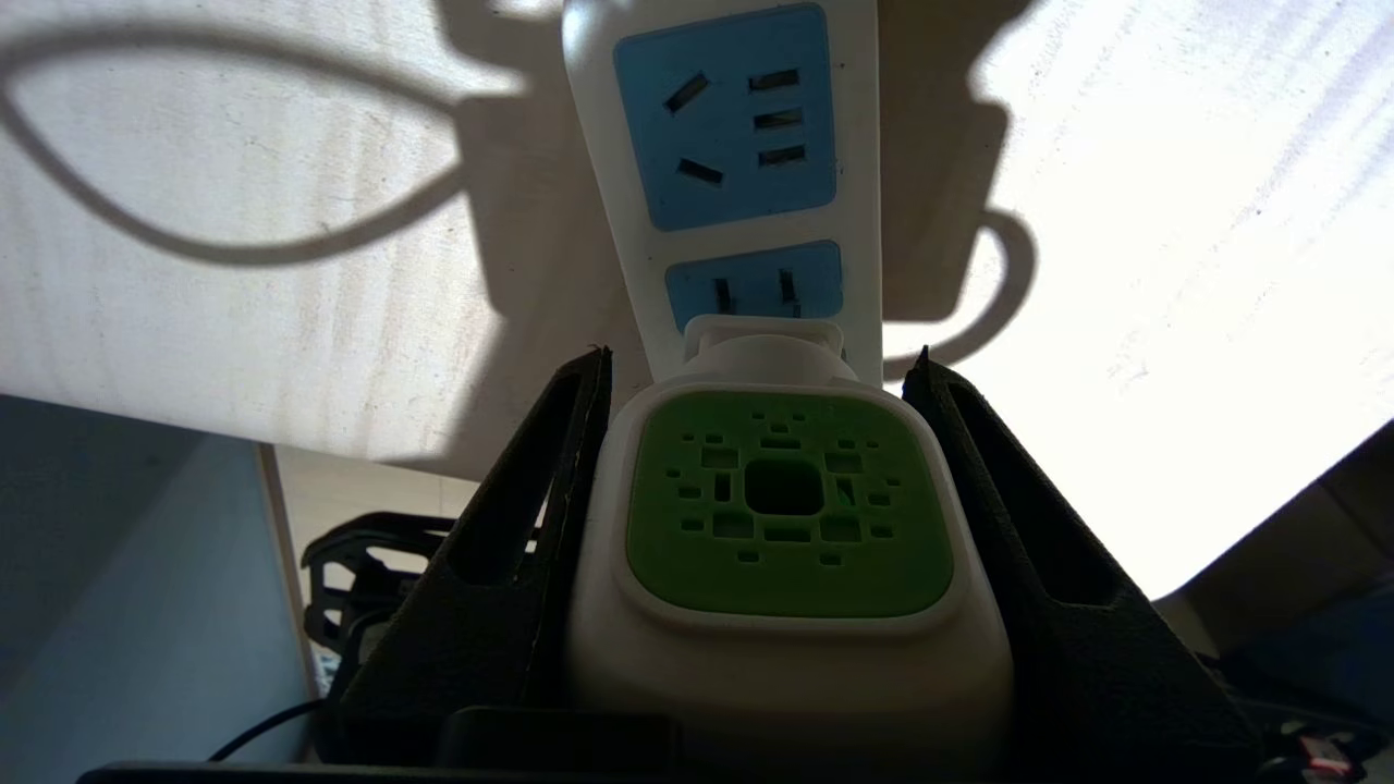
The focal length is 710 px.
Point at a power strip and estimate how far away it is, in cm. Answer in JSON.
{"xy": [723, 85], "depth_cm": 11.8}
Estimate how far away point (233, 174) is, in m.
0.153
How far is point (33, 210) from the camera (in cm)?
15.9
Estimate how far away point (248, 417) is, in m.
0.202
